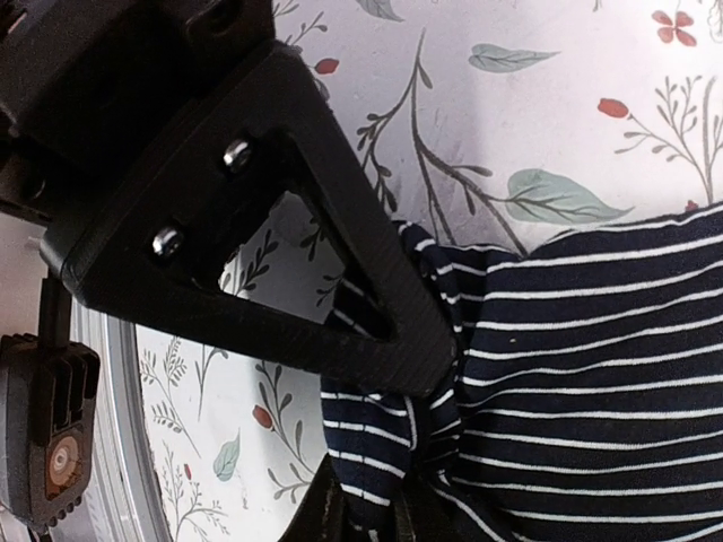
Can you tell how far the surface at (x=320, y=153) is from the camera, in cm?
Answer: Depth: 6.9 centimeters.
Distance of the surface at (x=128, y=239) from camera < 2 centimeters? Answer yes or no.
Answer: No
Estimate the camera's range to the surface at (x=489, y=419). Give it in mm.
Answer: The camera is 84 millimeters from the surface at (x=489, y=419).
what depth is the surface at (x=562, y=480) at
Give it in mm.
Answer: Roughly 71 millimeters.
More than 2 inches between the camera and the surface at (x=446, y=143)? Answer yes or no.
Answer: Yes
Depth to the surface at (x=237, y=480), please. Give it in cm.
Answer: Looks like 13.6 centimeters.
